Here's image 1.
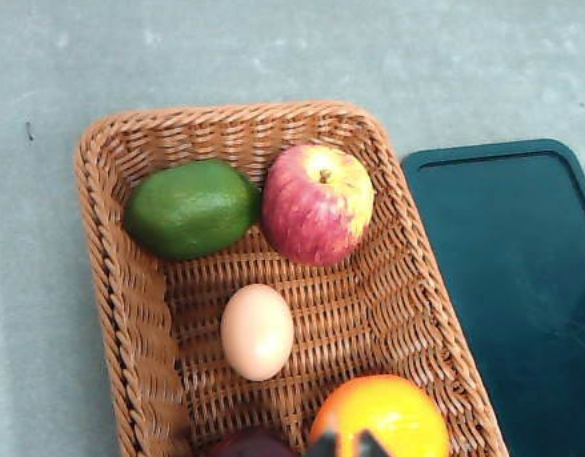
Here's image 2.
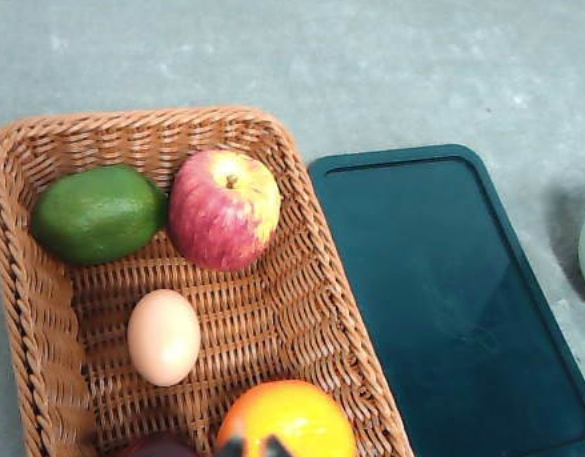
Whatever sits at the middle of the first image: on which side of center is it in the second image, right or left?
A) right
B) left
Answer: B) left
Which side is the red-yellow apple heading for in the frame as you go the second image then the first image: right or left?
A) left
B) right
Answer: B) right
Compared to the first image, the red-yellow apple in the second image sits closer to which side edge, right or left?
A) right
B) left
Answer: B) left
